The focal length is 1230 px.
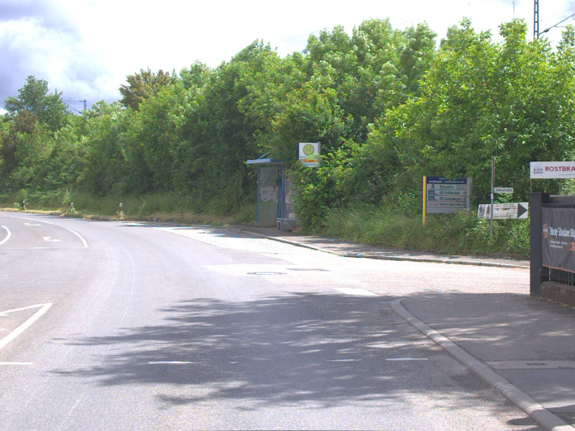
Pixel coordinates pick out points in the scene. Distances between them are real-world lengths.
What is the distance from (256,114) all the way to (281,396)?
47888mm

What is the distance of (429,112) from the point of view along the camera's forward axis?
121 feet

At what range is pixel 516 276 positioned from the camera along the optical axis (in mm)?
26214

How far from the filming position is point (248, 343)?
40.5 feet

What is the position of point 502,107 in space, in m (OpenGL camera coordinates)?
(6.27, 3.11, -35.85)

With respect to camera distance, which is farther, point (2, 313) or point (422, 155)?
point (422, 155)

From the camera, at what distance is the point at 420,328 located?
44.5 feet

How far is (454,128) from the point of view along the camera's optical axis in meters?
36.3

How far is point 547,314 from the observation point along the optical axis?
14.7m

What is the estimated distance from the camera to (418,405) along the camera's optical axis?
8783mm

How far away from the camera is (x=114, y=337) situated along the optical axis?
515 inches

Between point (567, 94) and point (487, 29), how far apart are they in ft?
10.5

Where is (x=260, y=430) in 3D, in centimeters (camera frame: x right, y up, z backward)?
(-17, -137, -788)

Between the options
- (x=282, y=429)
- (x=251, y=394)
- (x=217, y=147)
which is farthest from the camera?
(x=217, y=147)

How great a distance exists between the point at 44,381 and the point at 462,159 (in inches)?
1060

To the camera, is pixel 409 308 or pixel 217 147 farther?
pixel 217 147

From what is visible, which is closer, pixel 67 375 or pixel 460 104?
pixel 67 375

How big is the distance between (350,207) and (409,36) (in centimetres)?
811

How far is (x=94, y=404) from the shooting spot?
890 centimetres

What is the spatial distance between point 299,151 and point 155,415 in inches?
1506

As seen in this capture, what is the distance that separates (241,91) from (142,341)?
4990 centimetres

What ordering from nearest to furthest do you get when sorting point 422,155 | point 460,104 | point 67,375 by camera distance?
point 67,375
point 460,104
point 422,155

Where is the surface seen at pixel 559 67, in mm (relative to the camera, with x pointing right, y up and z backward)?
(7900, 4277, -35805)
